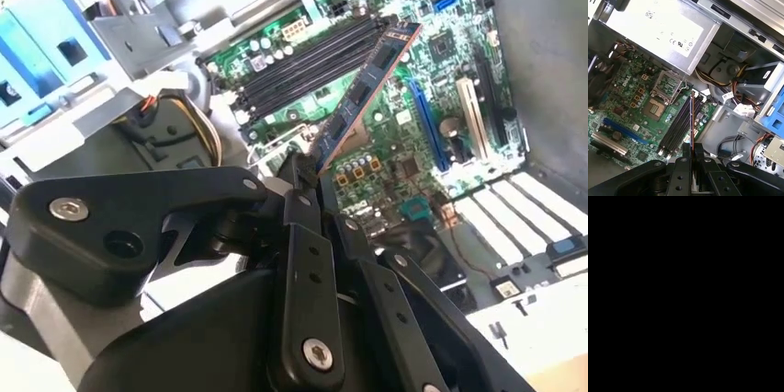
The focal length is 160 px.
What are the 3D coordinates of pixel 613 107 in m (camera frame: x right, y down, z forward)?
(-0.163, 0.023, 0.356)

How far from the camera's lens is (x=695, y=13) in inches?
8.18

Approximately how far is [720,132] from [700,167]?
28.8cm

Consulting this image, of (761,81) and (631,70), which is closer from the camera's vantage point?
(761,81)

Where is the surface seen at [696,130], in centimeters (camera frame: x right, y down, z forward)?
(2.4, 7.2, 35.8)

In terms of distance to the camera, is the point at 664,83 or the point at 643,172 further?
the point at 664,83

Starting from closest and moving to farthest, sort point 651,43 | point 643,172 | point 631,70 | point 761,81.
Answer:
point 643,172
point 651,43
point 761,81
point 631,70

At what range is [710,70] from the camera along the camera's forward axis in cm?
36.6

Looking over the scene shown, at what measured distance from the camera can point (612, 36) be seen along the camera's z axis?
0.26m

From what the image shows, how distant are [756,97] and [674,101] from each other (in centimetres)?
16.7

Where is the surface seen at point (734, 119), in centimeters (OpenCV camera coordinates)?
(11.4, 5.2, 38.6)

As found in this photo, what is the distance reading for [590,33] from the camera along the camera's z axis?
0.20m

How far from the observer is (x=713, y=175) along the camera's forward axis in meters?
0.09

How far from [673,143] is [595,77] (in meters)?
0.21

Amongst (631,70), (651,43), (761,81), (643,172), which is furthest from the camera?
(631,70)

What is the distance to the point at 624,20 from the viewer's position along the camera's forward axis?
205 millimetres

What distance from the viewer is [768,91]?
22.5 centimetres

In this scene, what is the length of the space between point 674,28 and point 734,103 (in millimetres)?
225

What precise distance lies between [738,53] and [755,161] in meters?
0.26

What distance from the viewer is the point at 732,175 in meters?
0.10

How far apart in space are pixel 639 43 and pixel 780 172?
33.3 centimetres

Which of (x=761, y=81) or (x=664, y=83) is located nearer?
(x=761, y=81)

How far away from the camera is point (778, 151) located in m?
0.23
